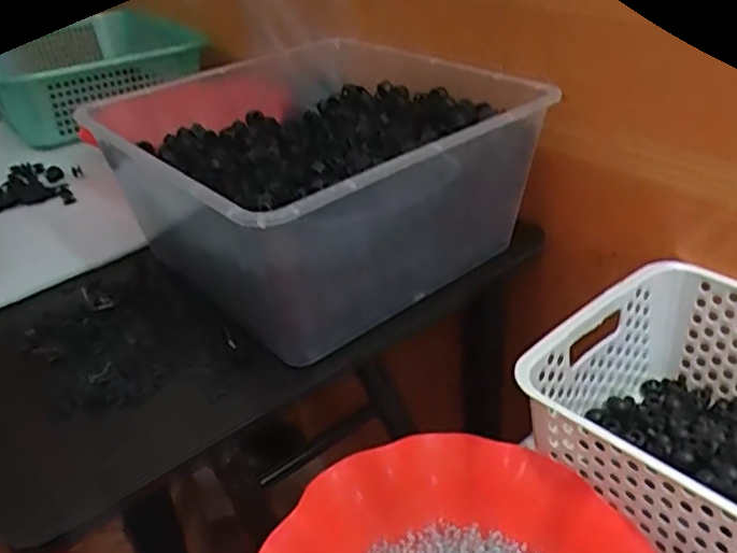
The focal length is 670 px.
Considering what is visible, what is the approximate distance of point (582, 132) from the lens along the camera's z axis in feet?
1.880

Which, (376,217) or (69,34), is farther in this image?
(69,34)

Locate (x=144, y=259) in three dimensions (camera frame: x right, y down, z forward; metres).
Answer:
(-0.212, -0.016, 0.633)

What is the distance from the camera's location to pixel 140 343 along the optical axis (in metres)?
0.500

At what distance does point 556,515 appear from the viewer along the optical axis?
43.6 cm

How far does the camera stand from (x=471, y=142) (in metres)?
0.498

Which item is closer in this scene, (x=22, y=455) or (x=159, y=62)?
(x=22, y=455)

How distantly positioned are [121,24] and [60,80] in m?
0.489

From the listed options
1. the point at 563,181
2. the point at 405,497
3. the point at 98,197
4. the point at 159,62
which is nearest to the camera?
the point at 405,497

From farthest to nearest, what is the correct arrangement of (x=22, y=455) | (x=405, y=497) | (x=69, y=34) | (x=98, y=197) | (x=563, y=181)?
(x=69, y=34)
(x=98, y=197)
(x=563, y=181)
(x=405, y=497)
(x=22, y=455)

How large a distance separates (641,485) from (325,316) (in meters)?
0.233

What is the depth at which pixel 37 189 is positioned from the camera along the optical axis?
29.06 inches

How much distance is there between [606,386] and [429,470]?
0.177 metres

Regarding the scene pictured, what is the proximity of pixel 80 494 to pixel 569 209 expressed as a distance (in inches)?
18.04

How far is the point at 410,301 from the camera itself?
0.540 metres

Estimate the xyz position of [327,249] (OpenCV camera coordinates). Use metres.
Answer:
(-0.027, -0.018, 0.440)

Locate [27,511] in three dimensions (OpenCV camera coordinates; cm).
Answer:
(-20.4, 14.0, 40.0)

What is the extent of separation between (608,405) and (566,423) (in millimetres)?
126

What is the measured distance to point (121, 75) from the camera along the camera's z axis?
829 mm

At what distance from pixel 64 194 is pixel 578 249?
540 millimetres

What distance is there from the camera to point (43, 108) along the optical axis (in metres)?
0.793

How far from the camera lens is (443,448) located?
0.471m

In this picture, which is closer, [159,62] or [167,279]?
[167,279]
